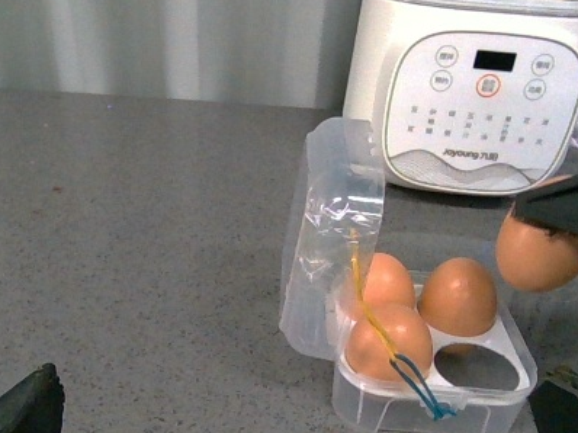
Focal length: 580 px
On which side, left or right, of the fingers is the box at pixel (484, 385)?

Right

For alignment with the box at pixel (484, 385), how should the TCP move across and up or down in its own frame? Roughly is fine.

Right: 112 millimeters and down: 129 millimeters

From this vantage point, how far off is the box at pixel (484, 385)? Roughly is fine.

291 millimeters

